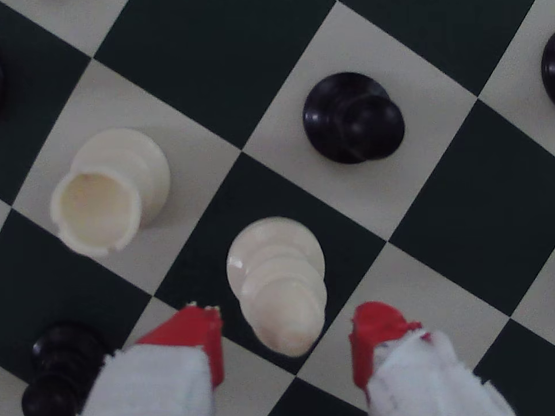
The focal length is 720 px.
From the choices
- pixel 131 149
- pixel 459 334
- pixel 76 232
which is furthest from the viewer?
pixel 459 334

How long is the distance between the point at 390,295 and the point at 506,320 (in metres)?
0.030

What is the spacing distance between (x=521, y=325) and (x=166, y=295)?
83 mm

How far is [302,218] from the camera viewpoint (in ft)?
0.493

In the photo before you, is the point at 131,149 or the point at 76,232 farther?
the point at 131,149

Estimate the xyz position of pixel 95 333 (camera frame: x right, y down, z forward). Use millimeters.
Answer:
(-40, 28, 151)

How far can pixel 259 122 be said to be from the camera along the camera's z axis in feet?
0.478

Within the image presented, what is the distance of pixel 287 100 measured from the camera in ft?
0.476

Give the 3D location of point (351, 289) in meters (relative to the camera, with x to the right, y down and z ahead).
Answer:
(0.016, 0.018, 0.154)

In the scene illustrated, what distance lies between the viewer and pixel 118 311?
0.152 m

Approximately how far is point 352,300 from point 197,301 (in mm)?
34

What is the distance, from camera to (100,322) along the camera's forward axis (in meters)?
0.152

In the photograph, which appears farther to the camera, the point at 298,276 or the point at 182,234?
the point at 182,234

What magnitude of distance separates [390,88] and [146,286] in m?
0.067

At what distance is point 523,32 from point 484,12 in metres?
0.010

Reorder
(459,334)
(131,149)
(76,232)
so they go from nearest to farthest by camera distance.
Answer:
(76,232)
(131,149)
(459,334)

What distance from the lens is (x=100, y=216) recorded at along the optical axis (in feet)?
0.383

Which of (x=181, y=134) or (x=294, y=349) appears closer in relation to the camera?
(x=294, y=349)

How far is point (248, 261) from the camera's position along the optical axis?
0.140 metres

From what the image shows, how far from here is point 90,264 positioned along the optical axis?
14.9 centimetres

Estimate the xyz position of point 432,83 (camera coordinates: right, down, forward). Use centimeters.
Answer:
(3.3, -2.6, 14.6)

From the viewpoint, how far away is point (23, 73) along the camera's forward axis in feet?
0.460

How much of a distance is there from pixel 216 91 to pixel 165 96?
10 mm
